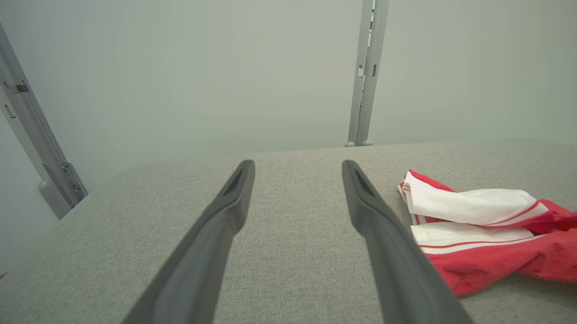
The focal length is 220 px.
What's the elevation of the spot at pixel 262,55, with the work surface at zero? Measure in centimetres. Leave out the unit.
17.0
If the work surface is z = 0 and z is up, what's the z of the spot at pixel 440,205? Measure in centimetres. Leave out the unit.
3.7
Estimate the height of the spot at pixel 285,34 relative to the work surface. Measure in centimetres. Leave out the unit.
21.9
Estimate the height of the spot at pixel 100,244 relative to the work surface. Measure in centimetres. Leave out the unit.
0.0
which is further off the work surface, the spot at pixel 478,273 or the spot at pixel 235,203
spot at pixel 235,203
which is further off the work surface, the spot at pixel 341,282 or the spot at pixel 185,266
spot at pixel 185,266
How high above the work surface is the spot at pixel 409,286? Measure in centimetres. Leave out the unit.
14.8
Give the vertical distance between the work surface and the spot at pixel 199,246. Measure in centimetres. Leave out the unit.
15.3
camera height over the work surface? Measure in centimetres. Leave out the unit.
20.7
